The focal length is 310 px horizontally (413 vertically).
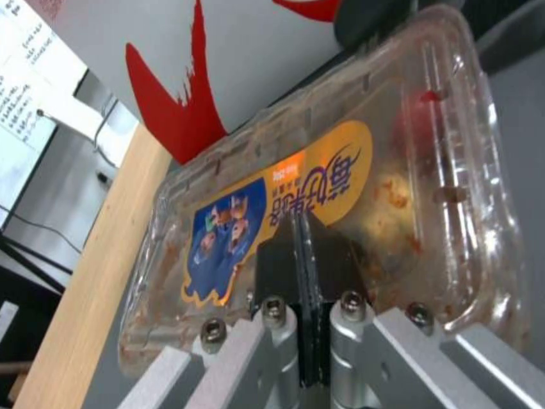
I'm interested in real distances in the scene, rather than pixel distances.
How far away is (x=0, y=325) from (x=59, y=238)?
0.50m

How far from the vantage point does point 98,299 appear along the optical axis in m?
0.35

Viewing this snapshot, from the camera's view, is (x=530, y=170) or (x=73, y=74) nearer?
(x=530, y=170)

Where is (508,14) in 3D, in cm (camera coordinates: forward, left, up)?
(13.4, -10.2, 6.1)

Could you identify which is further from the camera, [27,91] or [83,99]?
[83,99]

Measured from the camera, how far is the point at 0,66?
1.87m

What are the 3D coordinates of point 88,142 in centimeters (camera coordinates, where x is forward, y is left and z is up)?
(240.9, 143.4, 36.1)

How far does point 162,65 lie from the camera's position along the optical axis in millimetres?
232

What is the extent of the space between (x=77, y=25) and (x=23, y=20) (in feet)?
7.97

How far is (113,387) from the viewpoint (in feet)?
0.81

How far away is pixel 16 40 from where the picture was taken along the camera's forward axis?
195.2 centimetres

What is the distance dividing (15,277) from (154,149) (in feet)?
7.10

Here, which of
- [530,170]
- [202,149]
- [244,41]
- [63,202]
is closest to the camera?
[530,170]

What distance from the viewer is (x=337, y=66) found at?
19.9cm

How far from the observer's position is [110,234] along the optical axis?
0.42 m

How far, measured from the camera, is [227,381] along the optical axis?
0.244 ft

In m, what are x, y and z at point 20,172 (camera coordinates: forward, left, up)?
(1.868, 1.523, 0.147)

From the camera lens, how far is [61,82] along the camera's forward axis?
2113 mm

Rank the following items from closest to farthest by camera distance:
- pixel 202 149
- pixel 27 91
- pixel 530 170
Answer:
pixel 530 170, pixel 202 149, pixel 27 91

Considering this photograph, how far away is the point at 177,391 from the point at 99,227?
18.50 inches

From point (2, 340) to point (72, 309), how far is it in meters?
2.11

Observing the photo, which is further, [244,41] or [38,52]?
[38,52]

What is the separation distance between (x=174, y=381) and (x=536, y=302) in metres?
0.10
